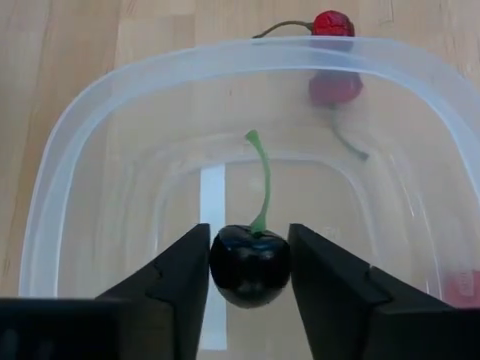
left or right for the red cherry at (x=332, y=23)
right

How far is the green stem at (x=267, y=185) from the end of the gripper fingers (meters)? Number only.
0.045

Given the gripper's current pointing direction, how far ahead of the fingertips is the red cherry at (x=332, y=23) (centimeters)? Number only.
8.9

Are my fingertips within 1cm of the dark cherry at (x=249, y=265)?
no

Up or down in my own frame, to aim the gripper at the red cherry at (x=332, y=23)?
up

